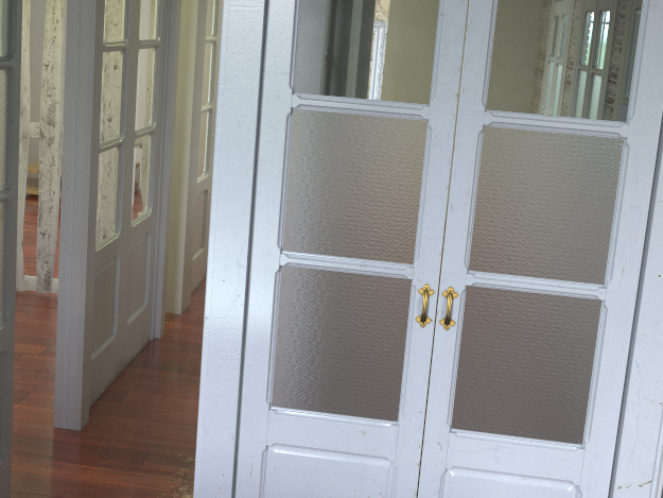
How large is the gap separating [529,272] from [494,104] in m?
0.46

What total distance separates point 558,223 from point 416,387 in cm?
59

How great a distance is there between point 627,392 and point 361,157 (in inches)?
37.0

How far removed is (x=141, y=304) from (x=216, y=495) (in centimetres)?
241

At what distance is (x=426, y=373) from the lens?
2.59 m

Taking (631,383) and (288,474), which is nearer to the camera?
(631,383)

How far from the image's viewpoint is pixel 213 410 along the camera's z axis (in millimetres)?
2671

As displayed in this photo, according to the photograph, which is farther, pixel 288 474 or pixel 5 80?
pixel 5 80

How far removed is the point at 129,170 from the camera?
4.46m

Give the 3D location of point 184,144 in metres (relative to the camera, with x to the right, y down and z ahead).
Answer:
(-0.86, -0.60, 5.41)

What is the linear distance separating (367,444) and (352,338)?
0.30 metres

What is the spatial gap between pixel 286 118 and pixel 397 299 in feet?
1.88

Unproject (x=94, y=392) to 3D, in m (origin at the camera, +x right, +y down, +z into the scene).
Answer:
(-1.08, 0.65, 4.34)

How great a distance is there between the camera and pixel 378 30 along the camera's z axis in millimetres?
2402

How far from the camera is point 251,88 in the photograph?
96.3 inches

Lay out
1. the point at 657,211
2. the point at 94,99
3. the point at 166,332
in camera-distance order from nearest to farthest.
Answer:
the point at 657,211 < the point at 94,99 < the point at 166,332

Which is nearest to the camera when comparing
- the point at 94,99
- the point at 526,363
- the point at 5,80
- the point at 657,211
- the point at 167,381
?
the point at 657,211

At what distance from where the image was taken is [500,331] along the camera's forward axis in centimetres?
256

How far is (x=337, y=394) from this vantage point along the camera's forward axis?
2.65 metres

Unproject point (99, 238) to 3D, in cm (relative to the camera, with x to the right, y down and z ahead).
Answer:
(-140, -6, 563)

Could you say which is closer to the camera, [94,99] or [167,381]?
[94,99]

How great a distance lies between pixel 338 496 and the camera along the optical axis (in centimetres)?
272

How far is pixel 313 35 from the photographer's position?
2.42 metres
